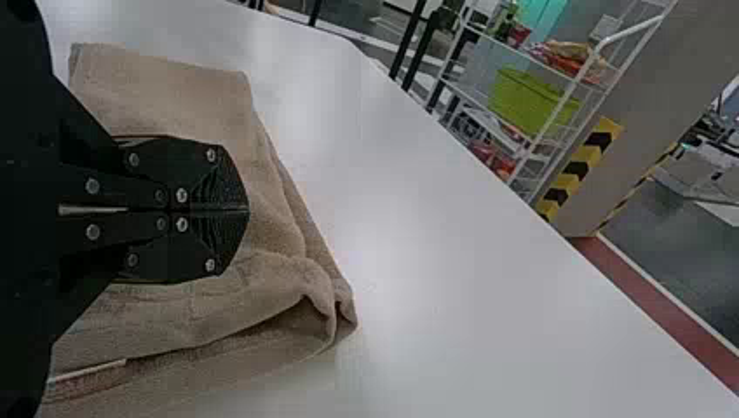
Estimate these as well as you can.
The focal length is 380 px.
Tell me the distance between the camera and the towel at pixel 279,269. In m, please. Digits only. 0.22
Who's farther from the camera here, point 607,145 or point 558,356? point 607,145
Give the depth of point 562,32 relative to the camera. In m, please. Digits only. 2.19
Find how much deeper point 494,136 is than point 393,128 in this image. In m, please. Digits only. 1.63
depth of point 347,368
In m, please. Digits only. 0.23
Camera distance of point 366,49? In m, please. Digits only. 5.26
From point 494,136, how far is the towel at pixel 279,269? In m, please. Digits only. 2.18
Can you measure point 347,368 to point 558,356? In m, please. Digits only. 0.18
